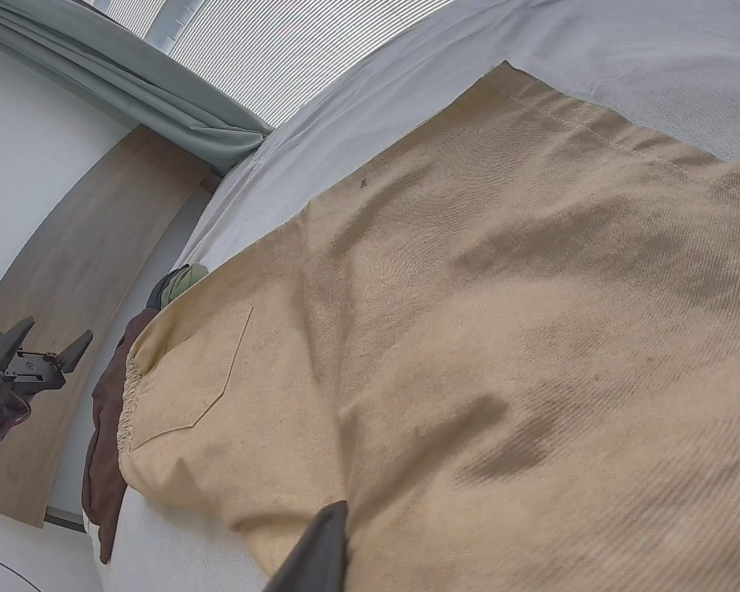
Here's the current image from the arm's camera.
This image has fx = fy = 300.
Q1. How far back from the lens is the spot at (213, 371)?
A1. The spot at (213, 371) sits about 19.1 cm away.

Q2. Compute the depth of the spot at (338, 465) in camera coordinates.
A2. Roughly 11.7 cm.

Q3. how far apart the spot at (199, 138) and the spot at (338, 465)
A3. Around 136.5 cm.

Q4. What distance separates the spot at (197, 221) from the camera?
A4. I'd estimate 112.0 cm.

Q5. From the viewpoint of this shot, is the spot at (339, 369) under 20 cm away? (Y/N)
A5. Y

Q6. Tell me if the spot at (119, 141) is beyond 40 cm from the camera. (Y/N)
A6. Y

